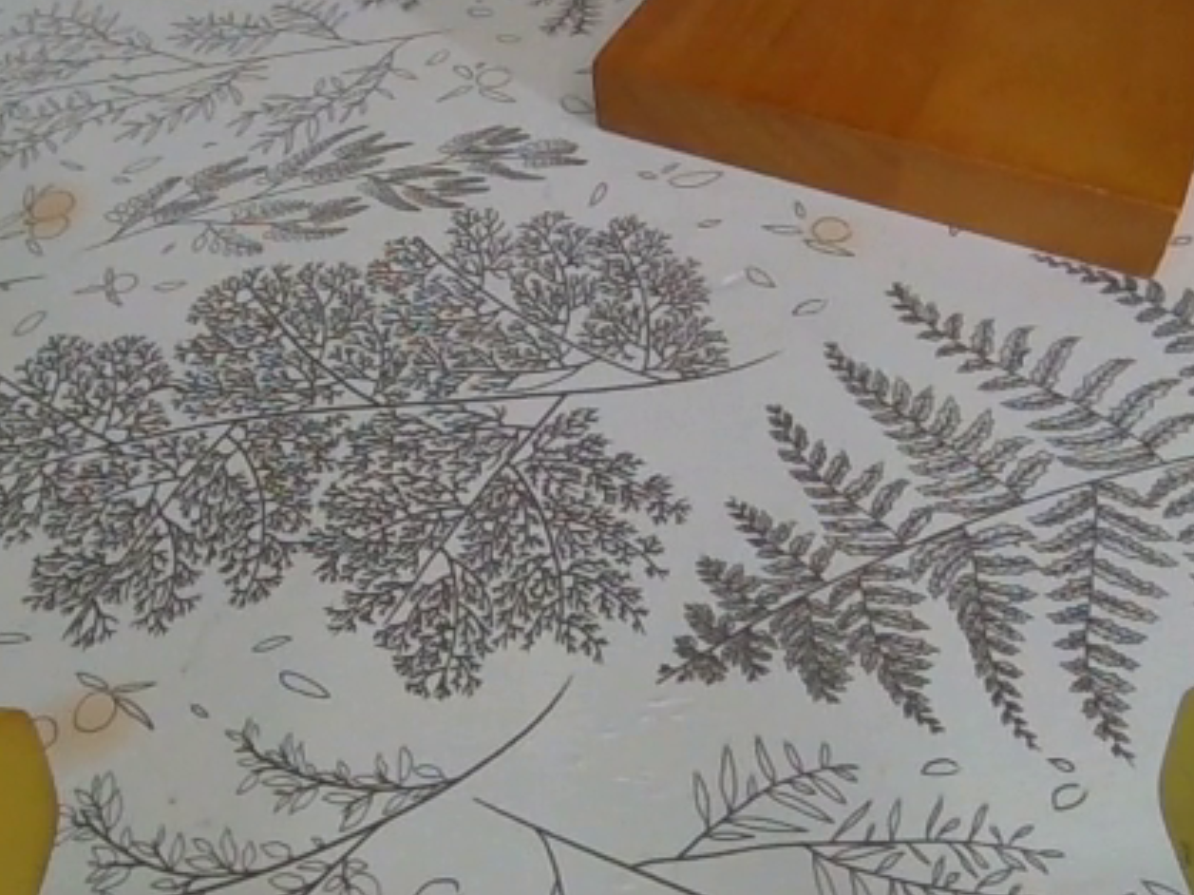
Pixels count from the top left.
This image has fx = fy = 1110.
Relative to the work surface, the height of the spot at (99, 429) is 0 centimeters.
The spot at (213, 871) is 0 centimeters above the work surface.
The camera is 16 centimeters above the work surface.
